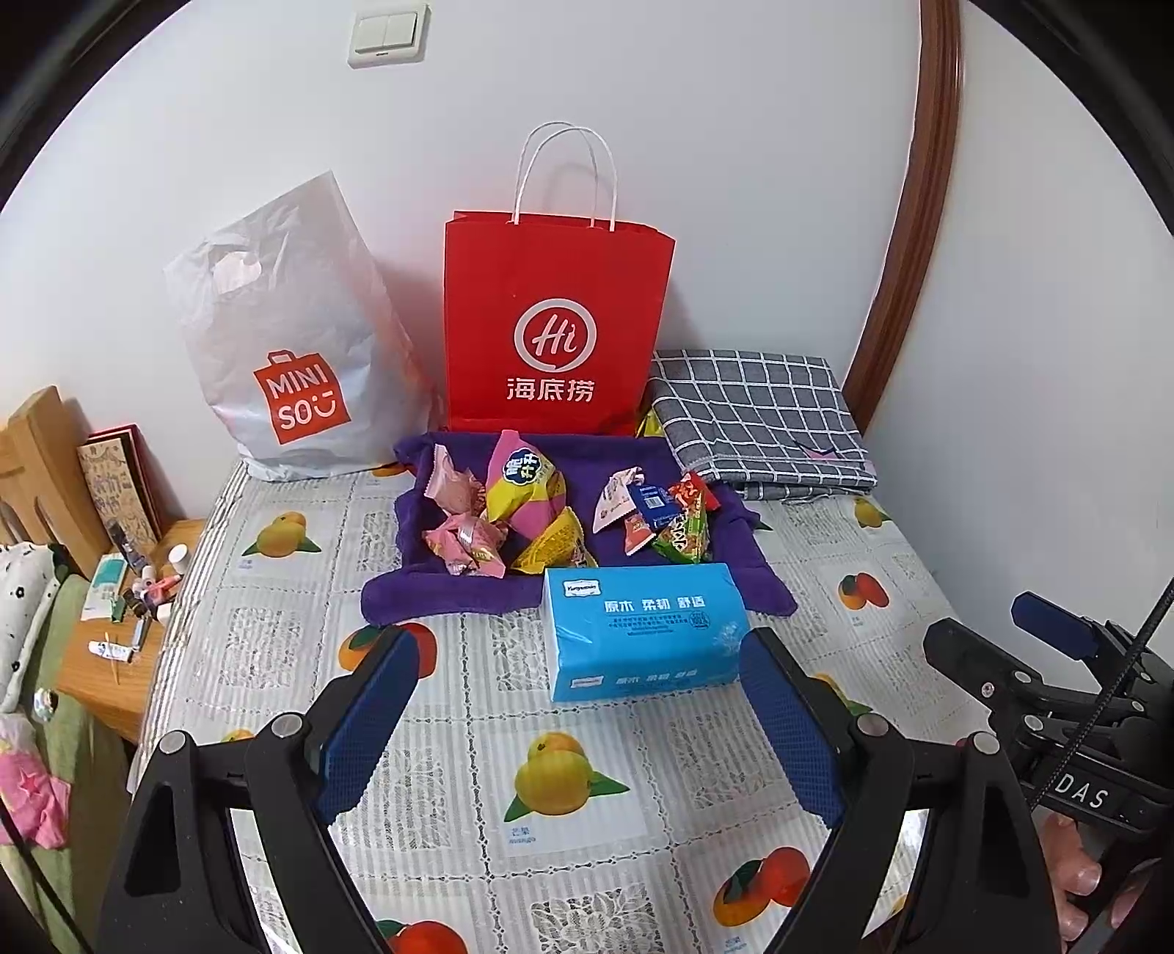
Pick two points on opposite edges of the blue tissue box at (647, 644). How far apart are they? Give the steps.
Physical size ~ 10.2 cm
Opposite edges: (645, 567), (649, 696)
Apparent size = sqrt((649 - 645)**2 + (696 - 567)**2) = 129 px
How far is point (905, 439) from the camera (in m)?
0.639
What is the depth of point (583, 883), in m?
0.218
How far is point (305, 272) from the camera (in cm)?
29.0
